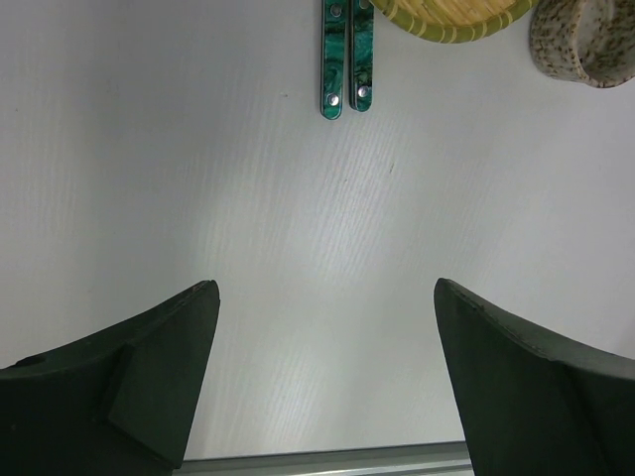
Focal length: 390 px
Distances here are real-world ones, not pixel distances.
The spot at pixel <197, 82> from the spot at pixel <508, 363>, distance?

approximately 7.9 inches

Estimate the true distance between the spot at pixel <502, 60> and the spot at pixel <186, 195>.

approximately 8.7 inches

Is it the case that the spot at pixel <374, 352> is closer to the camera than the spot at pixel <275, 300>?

no

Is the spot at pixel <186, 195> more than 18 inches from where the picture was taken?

no

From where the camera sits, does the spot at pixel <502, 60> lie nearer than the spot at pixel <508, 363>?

no

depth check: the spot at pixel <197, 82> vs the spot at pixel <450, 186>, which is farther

the spot at pixel <450, 186>

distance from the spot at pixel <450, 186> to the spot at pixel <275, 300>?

approximately 6.0 inches

